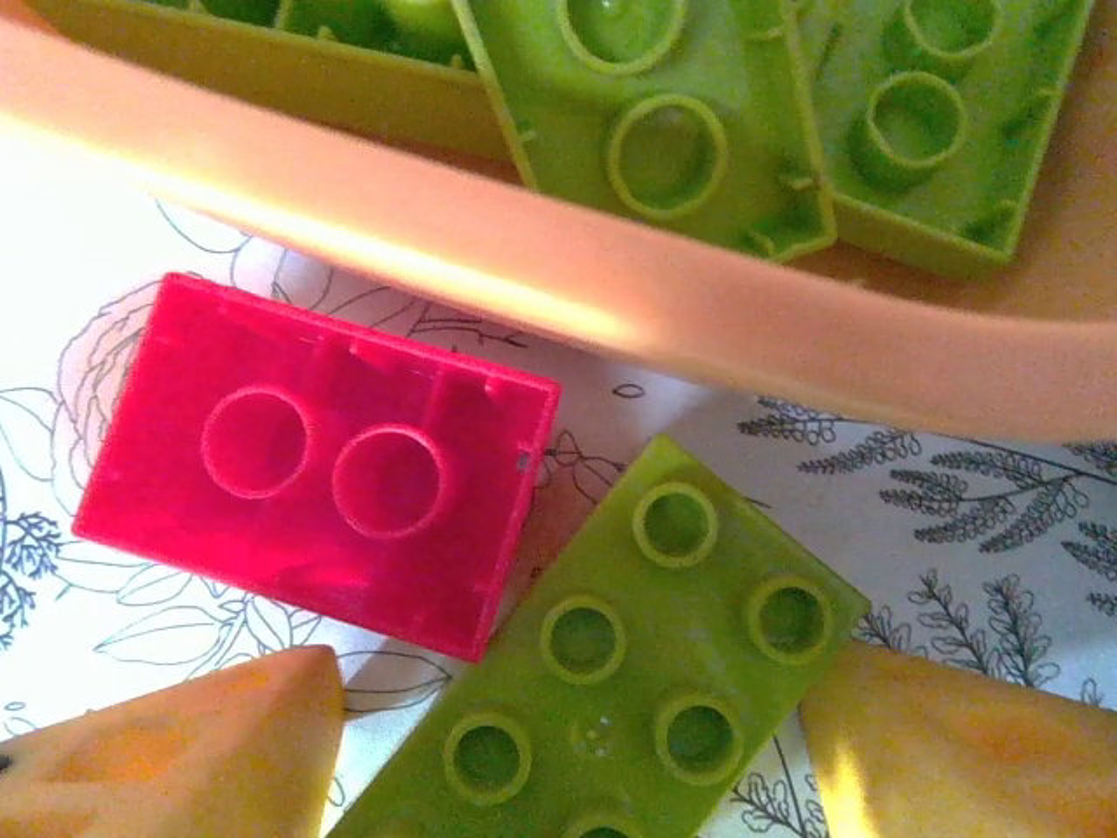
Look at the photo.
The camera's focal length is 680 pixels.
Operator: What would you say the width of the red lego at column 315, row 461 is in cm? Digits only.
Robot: 3.2
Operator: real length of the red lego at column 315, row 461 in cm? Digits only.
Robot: 4.8
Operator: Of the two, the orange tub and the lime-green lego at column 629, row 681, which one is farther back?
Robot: lime-green lego
